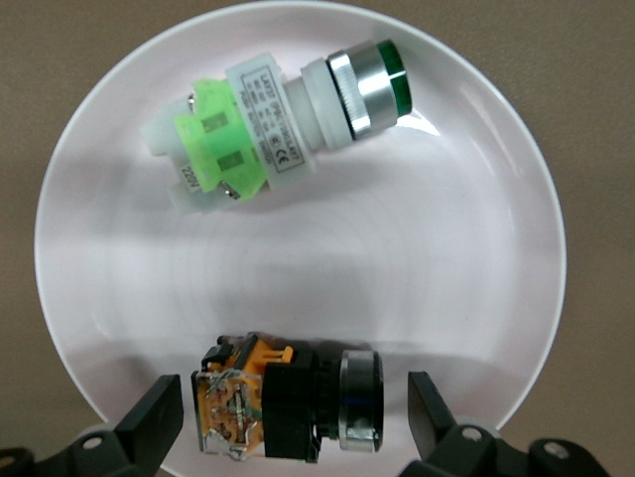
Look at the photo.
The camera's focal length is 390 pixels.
> Suppose the lens faces north horizontally: is the plate at pixel x=418, y=248 more to the west or east of the image centre?
east
> Which way should the plate at pixel x=418, y=248 slide to reach the nearer side edge of the photo, left or right?
right
